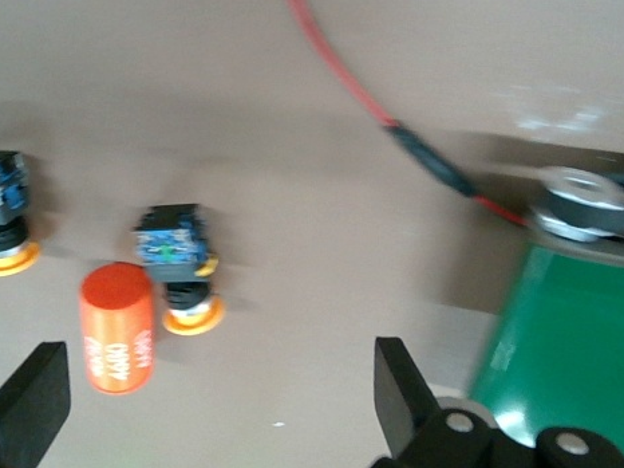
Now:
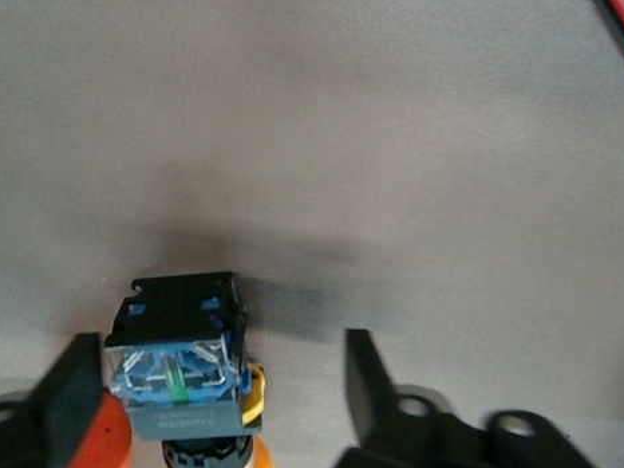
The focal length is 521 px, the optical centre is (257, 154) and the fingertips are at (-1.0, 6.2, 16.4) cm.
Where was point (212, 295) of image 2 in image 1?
[185, 212]
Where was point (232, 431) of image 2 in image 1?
[193, 278]
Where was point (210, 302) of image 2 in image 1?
[184, 215]
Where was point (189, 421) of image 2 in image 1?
[171, 271]
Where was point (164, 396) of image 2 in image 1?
[159, 258]
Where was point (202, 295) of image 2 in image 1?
[181, 212]
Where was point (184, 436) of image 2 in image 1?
[170, 280]
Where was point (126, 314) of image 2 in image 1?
[146, 220]
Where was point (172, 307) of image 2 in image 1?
[166, 217]
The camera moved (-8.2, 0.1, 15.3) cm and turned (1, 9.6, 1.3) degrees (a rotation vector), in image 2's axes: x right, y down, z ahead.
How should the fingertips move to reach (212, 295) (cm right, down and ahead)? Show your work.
In image 1: (185, 212)
Lens distortion: small
Without the rotation = (185, 212) rotated by (-1, -9.6, -1.3) degrees = (94, 226)
Parallax in x = 94 - 212 = -118 px
Pixels from centre = 94 - 257 = -163 px
Depth = (focal length * move right - pixels from centre * move ahead) / parallax = (521 * (-8.2) - (-163) * 15.3) / (-118) = (-4272.2 - (-2493.9)) / (-118) = -1778.3 / (-118) = 15.1 cm
Right of the camera = (x - centre x) * depth / focal length = (212 - 257) * 15.1 / 521 = -1.3 cm
Down from the camera = (y - centre y) * depth / focal length = (295 - 154) * 15.1 / 521 = 4.1 cm
From the fingertips = (right, down, depth) - fingertips = (-1.3, 4.1, 15.1) - (-1.0, 6.2, 16.4) = (-0.3, -2.1, -1.3) cm
If I closed now, would that point be between the fingertips? no
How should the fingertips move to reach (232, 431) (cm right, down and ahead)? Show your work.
In image 1: (193, 278)
Lens distortion: small
Without the rotation = (193, 278) rotated by (-1, -9.6, -1.3) degrees = (104, 295)
Parallax in y = 295 - 431 = -136 px
Pixels from centre = 295 - 154 = 141 px
Depth = (focal length * move down - pixels from centre * move ahead) / parallax = (521 * 0.1 - 141 * 15.3) / (-136) = (52.1 - 2157.3) / (-136) = -2105.2 / (-136) = 15.5 cm
Right of the camera = (x - centre x) * depth / focal length = (232 - 257) * 15.5 / 521 = -0.7 cm
Down from the camera = (y - centre y) * depth / focal length = (431 - 154) * 15.5 / 521 = 8.2 cm
From the fingertips = (right, down, depth) - fingertips = (-0.7, 8.2, 15.5) - (-1.0, 6.2, 16.4) = (0.3, 2.0, -0.9) cm
If I closed now, would that point be between the fingertips? no
